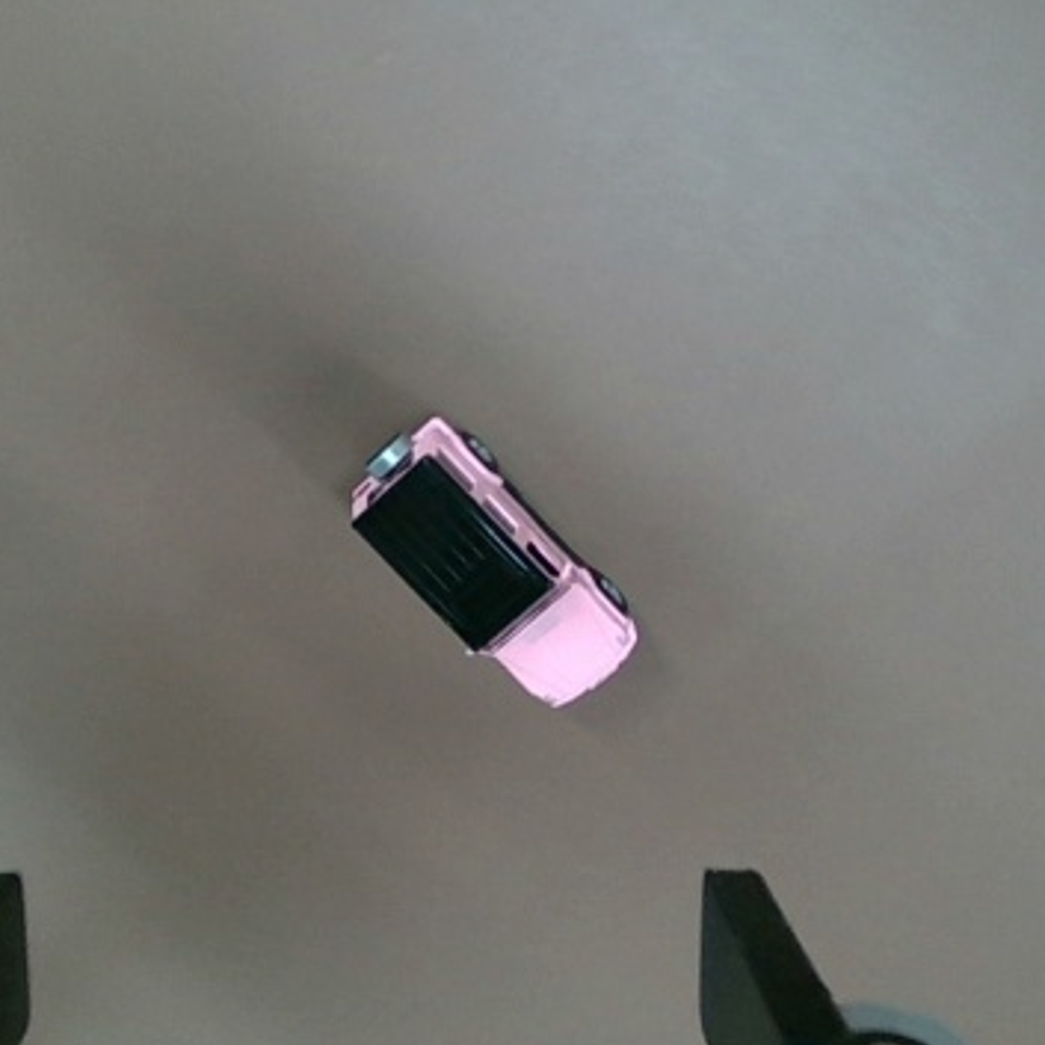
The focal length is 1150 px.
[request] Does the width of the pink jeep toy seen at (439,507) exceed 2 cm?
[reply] Yes.
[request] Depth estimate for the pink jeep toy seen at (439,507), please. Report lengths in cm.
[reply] 43 cm.
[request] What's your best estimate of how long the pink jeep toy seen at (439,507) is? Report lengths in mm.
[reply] 128 mm.
